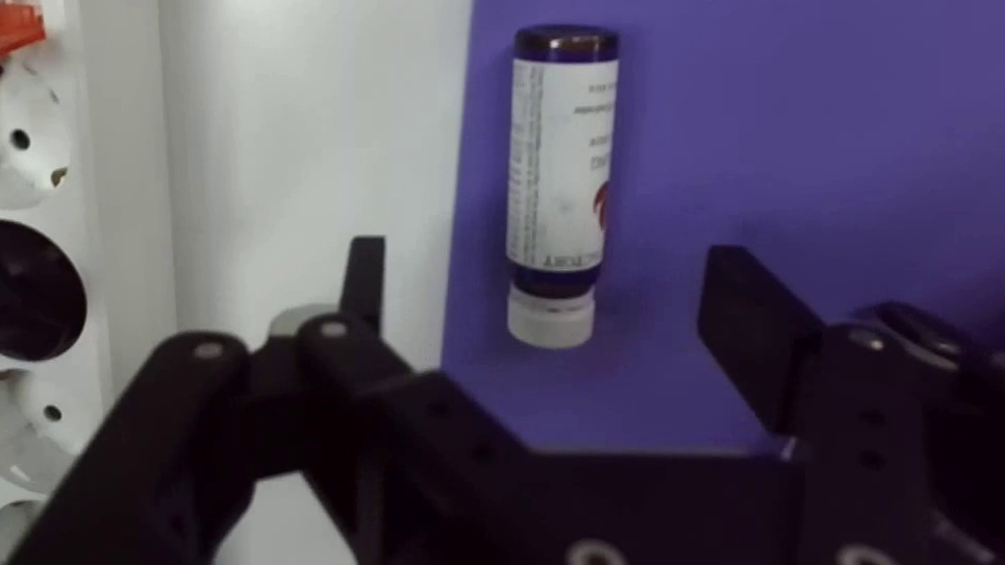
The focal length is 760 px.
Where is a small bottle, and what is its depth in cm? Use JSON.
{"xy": [561, 169], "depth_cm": 18.6}
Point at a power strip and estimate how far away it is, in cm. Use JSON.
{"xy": [114, 75], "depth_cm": 18.8}
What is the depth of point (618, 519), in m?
0.07
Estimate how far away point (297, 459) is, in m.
0.12
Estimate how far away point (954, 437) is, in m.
0.11
